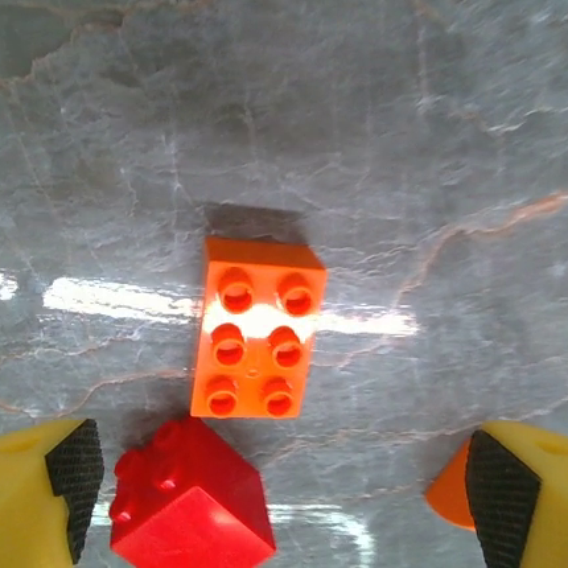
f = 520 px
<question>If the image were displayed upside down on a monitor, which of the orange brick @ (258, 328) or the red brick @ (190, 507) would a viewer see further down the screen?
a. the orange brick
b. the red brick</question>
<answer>a</answer>
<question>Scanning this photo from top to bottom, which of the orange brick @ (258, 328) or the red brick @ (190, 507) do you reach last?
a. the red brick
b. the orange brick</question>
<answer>a</answer>
